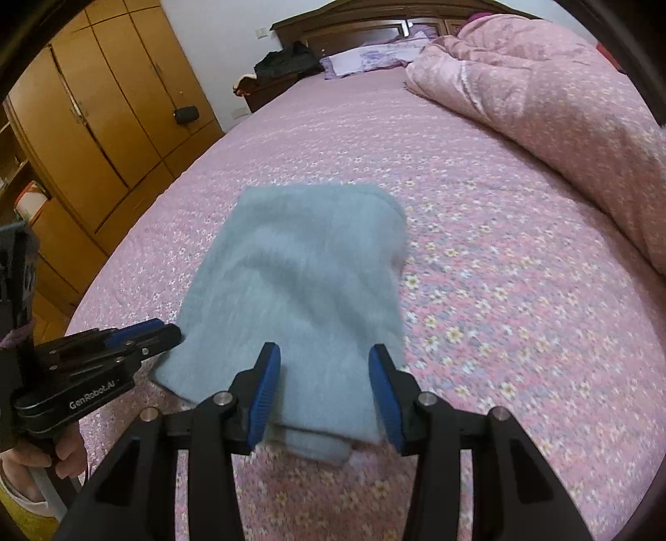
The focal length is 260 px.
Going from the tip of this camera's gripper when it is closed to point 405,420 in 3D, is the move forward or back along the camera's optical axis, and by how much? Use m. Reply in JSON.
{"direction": "back", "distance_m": 0.060}

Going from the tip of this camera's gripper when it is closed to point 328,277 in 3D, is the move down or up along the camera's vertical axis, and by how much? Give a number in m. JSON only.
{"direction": "up", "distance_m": 0.040}

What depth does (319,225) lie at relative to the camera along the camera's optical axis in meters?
0.175

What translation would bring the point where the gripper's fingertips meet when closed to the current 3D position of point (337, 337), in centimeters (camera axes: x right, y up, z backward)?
(0.6, 0.7, -1.0)

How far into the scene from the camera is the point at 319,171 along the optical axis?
0.308 meters

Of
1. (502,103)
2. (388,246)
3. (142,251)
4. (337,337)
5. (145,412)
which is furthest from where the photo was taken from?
(142,251)

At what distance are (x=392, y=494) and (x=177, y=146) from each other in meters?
2.373

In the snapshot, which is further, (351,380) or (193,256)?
(193,256)

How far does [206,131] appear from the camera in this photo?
1918 mm

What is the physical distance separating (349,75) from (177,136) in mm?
1502

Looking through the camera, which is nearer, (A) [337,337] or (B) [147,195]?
(A) [337,337]

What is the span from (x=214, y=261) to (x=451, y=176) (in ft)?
0.808

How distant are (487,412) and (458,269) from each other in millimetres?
101

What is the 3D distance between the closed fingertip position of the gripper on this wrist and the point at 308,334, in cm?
2.0

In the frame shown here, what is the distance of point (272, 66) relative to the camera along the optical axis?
1259mm

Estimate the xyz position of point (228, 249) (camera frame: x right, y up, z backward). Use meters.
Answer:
(-0.079, 0.028, -0.199)

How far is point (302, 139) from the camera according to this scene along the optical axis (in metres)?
0.419

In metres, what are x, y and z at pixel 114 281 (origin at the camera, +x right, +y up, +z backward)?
(-0.336, 0.003, -0.307)

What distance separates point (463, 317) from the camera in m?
0.148

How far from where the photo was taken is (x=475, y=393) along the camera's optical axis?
0.120 m

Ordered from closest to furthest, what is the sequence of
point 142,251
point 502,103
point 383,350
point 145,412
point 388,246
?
point 145,412 < point 383,350 < point 388,246 < point 502,103 < point 142,251

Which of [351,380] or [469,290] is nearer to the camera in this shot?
[351,380]

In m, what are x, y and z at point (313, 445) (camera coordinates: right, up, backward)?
(-0.006, -0.080, -0.108)

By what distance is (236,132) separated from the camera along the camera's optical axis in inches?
27.32

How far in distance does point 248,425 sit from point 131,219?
6.512 ft

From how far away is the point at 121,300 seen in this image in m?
0.265

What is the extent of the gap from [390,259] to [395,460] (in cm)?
12.4
